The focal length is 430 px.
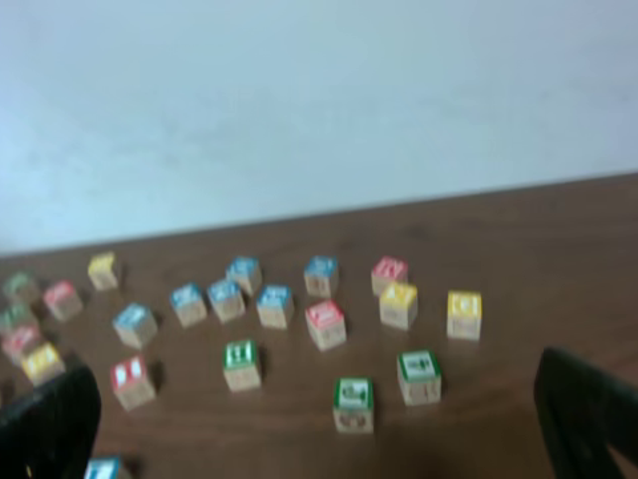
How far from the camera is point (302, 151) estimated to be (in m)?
0.598

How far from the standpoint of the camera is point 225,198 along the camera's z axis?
0.635 m

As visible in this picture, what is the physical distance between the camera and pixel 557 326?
42.0cm

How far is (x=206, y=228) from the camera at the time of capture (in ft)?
2.155

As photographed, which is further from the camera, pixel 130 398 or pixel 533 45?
pixel 533 45

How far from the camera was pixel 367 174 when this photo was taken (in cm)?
62.2

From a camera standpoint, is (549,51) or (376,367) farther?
(549,51)

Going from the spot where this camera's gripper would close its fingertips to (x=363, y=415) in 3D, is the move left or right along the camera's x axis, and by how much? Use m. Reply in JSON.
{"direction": "right", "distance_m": 0.038}

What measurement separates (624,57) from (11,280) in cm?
83.9

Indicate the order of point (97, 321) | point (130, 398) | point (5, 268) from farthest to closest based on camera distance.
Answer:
1. point (5, 268)
2. point (97, 321)
3. point (130, 398)

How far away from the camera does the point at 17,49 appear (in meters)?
0.511

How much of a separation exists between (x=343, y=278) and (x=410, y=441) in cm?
21.3

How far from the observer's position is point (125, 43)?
512mm

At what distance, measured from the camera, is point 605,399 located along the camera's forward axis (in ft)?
0.244

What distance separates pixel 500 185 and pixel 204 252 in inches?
17.36

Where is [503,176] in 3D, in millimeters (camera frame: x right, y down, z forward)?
(267, -92, 632)

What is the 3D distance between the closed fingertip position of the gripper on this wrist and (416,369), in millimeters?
291

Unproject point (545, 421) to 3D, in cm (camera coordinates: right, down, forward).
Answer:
(4.8, 3.8, 9.3)

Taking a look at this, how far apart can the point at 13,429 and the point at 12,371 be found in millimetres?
496

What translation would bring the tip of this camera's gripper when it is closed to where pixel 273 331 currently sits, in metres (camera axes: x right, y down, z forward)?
(-0.046, 0.064, 0.365)

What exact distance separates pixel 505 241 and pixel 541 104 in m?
0.195

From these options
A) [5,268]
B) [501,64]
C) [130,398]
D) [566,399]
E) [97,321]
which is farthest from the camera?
[5,268]

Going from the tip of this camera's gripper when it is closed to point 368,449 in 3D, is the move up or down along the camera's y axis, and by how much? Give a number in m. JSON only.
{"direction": "down", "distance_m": 0.132}

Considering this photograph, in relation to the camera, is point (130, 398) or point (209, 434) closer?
point (209, 434)

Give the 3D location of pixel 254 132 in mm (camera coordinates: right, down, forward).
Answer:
(-87, -145, 581)

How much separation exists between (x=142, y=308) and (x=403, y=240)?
1.076 feet

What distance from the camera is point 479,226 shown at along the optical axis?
57.1 centimetres
